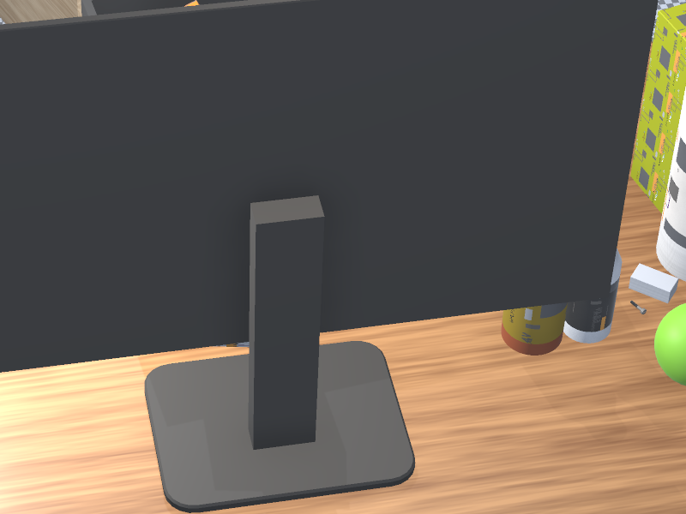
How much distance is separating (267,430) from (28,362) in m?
0.220

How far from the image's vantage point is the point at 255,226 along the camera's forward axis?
1.777 m

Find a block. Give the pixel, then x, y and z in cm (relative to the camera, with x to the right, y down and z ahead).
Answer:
[653,283], at (29.2, 2.5, 211.7)

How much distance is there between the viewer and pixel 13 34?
162.7 centimetres

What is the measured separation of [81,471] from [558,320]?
45.1 centimetres

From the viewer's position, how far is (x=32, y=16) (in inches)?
129.93

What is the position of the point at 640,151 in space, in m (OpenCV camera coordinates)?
(0.291, -0.104, 2.213)

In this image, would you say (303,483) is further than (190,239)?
Yes

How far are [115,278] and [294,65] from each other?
0.815ft

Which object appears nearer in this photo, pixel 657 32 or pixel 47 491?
pixel 47 491

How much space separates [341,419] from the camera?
78.30 inches

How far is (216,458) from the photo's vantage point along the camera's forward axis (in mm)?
1951

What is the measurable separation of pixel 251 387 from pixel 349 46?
1.173 feet

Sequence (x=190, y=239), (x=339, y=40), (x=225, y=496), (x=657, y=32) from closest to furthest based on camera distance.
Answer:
(x=339, y=40), (x=190, y=239), (x=225, y=496), (x=657, y=32)

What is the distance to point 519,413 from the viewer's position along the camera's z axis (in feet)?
6.611

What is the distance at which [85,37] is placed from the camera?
1642 millimetres

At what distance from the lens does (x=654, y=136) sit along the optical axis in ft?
7.143

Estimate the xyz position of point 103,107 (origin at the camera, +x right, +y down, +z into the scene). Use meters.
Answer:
(-0.180, -0.112, 1.692)
